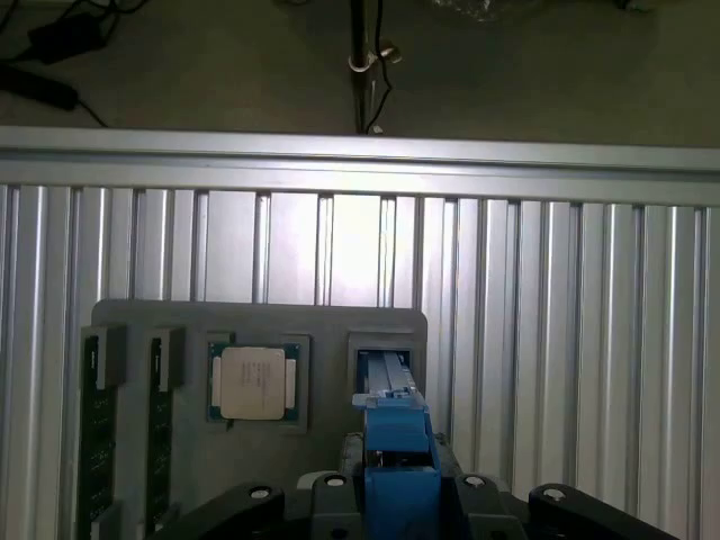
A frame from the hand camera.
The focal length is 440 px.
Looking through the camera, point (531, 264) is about 11.0 inches away.
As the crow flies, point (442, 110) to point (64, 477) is 41.5 inches.
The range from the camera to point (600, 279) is 11.0 inches.
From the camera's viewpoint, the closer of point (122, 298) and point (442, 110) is point (122, 298).
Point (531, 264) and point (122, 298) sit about 10.1 inches from each other.
